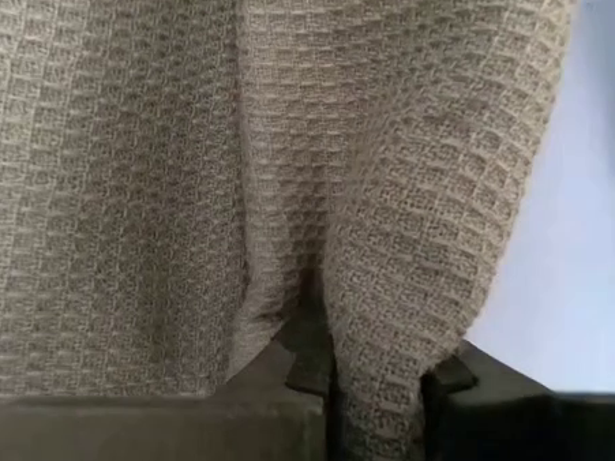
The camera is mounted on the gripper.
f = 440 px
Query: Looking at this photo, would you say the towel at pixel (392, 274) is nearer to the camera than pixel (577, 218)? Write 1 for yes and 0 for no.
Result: 1
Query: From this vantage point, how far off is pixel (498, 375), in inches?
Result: 2.4
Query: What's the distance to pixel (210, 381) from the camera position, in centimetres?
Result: 11.0
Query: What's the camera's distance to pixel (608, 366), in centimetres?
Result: 17.3
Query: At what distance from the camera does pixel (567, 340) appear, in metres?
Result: 0.161
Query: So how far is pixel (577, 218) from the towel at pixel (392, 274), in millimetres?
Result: 124
